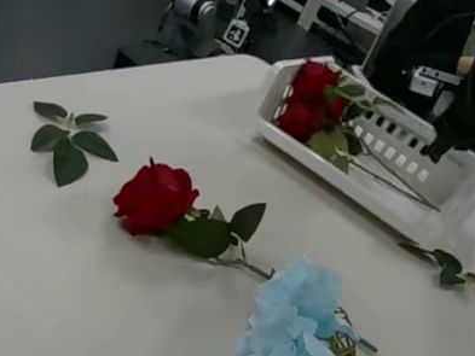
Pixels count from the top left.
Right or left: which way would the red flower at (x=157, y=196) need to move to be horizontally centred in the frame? right
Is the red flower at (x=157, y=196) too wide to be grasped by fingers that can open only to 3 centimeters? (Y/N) Y
